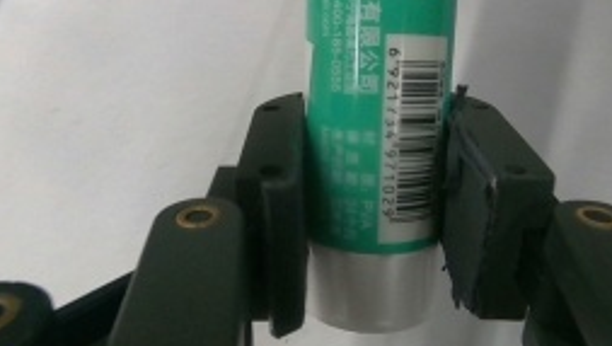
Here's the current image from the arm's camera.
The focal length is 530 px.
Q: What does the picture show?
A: A black gripper holds a green tube with a barcode and a pale, translucent end against a whitish background.
Q: Find the distance between pixel (337, 245) and the camera. Reply in plain English.
A: It's roughly 8.4 cm from the lens.
Q: How much distance separates the camera from pixel (414, 54)? Reply in plain English.
A: The camera is 7.7 cm from pixel (414, 54).
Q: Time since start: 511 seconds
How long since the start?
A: It has been 511 seconds since the start.
Q: Pixel (211, 107) nearer to the lens than the green glue stick at pixel (378, 105)? Return a boolean.
A: False
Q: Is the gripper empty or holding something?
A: Holding something
Q: Estimate the distance from the camera to pixel (124, 39). Reply in plain English.
A: I'd estimate 20.0 cm.
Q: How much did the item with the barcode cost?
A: Can't tell from the photo
